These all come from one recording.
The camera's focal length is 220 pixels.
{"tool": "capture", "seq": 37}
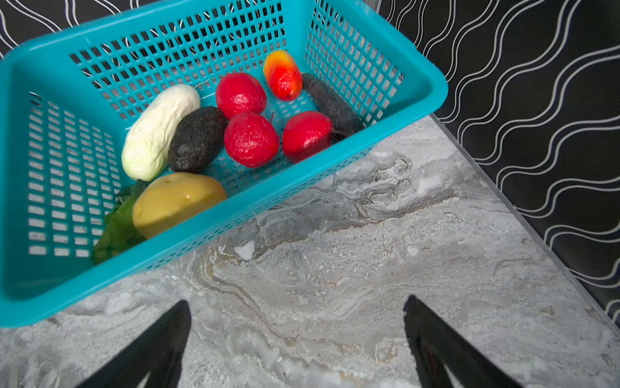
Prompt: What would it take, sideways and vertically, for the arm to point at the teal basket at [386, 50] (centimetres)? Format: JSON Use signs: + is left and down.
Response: {"left_cm": -9.0, "down_cm": -10.5}

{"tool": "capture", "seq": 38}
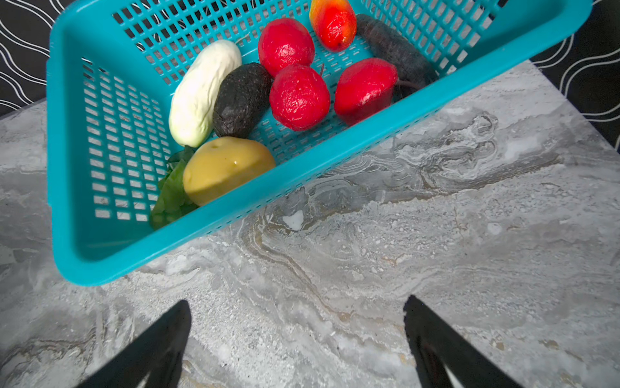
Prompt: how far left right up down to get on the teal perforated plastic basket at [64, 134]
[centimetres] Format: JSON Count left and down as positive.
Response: {"left_cm": 17.1, "down_cm": -4.9}

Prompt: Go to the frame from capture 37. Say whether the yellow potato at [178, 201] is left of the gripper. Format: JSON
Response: {"value": true}

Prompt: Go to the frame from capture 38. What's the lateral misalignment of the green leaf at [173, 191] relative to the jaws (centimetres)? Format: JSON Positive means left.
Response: {"left_cm": 11.9}

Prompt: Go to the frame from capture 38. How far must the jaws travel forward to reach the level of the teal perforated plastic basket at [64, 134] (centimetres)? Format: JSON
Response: {"value_cm": 9.9}

